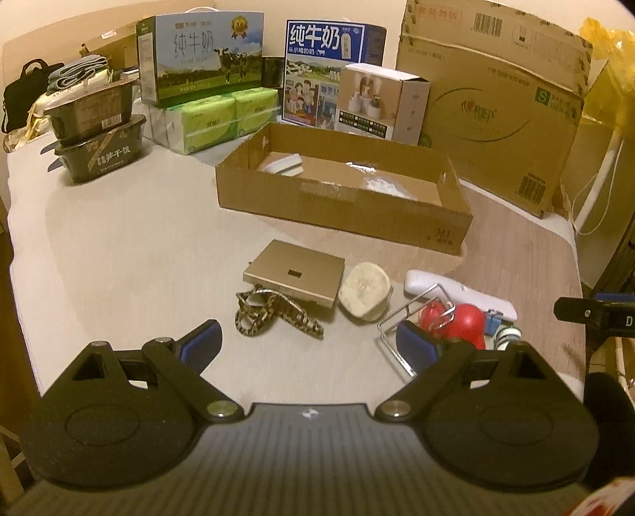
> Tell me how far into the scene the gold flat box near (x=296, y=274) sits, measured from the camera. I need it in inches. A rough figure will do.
Approximately 11 inches
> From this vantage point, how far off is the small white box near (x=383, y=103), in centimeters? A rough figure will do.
Approximately 45 centimeters
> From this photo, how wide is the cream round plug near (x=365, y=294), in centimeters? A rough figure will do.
Approximately 5 centimeters
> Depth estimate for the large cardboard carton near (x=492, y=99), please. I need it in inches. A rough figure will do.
Approximately 17 inches
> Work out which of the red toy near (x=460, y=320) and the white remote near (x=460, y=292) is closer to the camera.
The red toy
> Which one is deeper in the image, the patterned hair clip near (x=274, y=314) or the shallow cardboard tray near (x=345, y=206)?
The shallow cardboard tray
